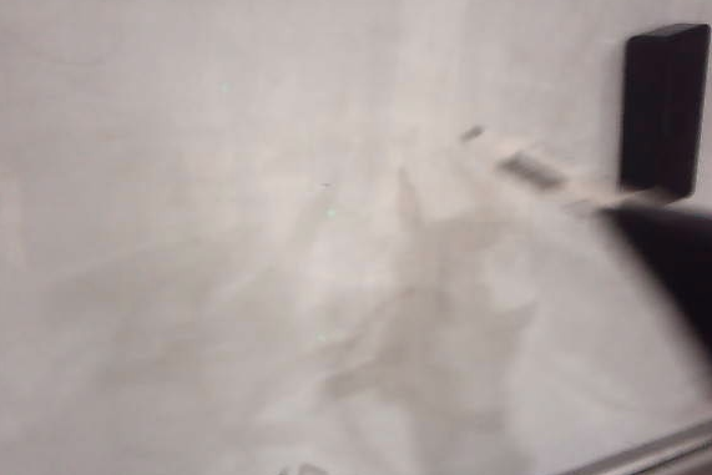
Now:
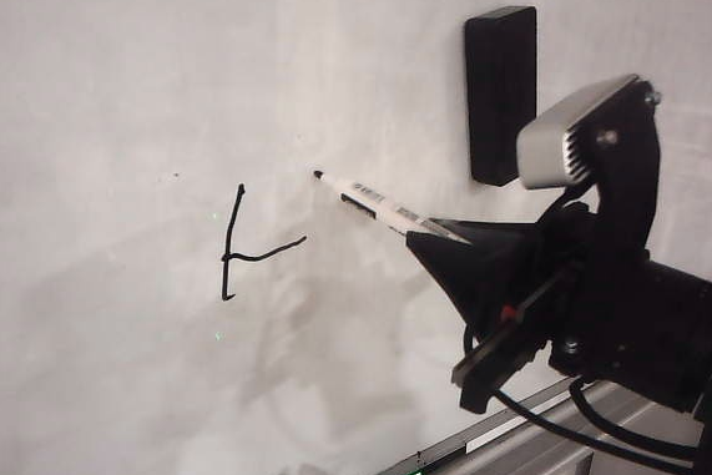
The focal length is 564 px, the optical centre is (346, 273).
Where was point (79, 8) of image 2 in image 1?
[258, 26]
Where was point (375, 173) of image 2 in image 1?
[516, 193]
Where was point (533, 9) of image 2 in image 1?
[706, 27]
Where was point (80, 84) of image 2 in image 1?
[251, 97]
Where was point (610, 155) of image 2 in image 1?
moved
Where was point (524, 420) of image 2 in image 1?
[649, 466]
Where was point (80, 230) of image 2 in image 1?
[237, 232]
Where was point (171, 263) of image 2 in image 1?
[311, 269]
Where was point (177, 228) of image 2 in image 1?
[321, 236]
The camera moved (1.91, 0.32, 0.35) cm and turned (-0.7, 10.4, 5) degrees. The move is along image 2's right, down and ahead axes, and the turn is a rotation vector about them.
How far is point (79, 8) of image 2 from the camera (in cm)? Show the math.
Same point in image 1: (258, 26)
Lens distortion: small
With the camera's turn undone = (258, 26) rotated by (0.7, -10.4, -5) degrees = (125, 19)
Parallax in x = 125 - 79 = 46 px
Pixels from centre = 125 - 346 = -221 px
Depth = (focal length · move right - pixels from centre · move ahead) / parallax = (564 · 1.91 - (-221) · 0.35) / 46 = (1077.24 - (-77.35)) / 46 = 1154.59 / 46 = 25.1 cm
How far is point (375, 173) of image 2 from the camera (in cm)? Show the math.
Same point in image 1: (516, 193)
Lens distortion: small
With the camera's turn undone = (516, 193) rotated by (0.7, -10.4, -5) degrees = (402, 179)
Parallax in x = 402 - 375 = 27 px
Pixels from centre = 402 - 346 = 56 px
Depth = (focal length · move right - pixels from centre · move ahead) / parallax = (564 · 1.91 - 56 · 0.35) / 27 = (1077.24 - 19.6) / 27 = 1057.64 / 27 = 39.2 cm
